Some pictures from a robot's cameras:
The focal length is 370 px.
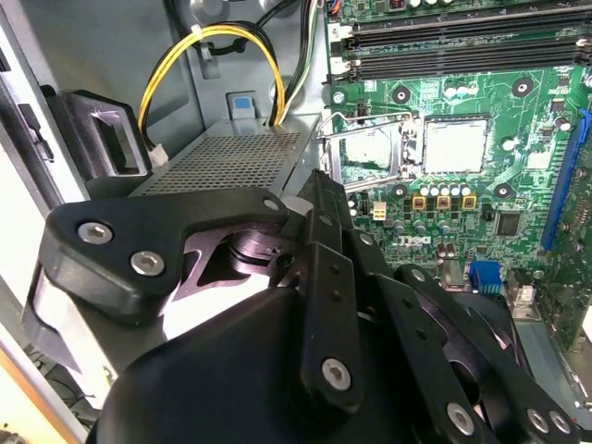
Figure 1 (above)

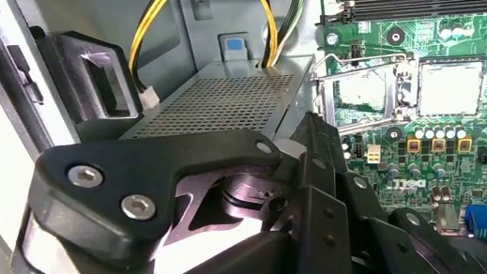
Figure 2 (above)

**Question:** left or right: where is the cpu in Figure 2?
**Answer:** right

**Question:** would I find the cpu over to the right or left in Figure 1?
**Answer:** right

